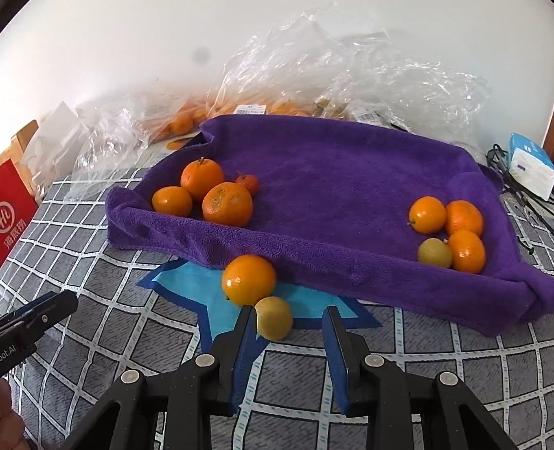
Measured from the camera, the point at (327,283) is 15.3 cm away.
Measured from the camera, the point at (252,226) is 20.4 cm away.
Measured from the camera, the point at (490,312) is 11.3 cm away.
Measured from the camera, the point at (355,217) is 20.4 cm away.
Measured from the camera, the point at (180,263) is 18.6 cm away.
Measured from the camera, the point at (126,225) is 18.6 cm away.
